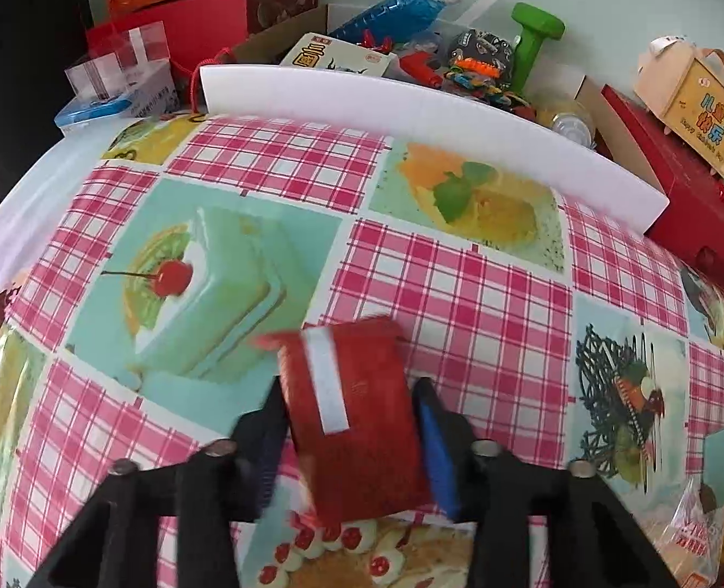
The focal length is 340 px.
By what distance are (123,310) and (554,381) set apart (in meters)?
0.21

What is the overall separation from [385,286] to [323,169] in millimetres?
79

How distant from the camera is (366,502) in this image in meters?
0.09

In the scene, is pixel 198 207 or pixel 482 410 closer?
pixel 482 410

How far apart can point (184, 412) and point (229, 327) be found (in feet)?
0.14

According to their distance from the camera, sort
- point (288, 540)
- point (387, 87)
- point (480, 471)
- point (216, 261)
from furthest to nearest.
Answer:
point (387, 87) > point (216, 261) > point (288, 540) > point (480, 471)

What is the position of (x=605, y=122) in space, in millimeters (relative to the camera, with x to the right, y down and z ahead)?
(308, -217, 295)

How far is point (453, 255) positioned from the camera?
16.1 cm

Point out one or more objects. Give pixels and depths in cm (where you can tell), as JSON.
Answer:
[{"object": "red snack packet", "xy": [357, 427], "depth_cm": 9.8}, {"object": "blue bottle", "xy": [395, 14], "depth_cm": 31.3}, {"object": "red box", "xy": [699, 199]}, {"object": "green dumbbell", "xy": [531, 42], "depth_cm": 30.6}, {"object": "white board", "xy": [406, 107], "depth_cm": 20.4}, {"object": "chequered tablecloth", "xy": [460, 297], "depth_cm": 15.1}]

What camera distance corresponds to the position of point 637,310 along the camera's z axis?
0.16 metres

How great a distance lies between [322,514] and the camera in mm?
89

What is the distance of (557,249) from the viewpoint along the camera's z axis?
0.558ft

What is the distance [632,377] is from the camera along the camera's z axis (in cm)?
14.0

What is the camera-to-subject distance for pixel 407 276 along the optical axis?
0.15 metres

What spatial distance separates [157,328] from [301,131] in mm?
148

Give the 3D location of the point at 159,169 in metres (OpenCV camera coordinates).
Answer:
(-0.126, -0.079, 0.171)

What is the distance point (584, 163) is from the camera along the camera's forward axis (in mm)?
192

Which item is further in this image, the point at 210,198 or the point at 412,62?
the point at 412,62
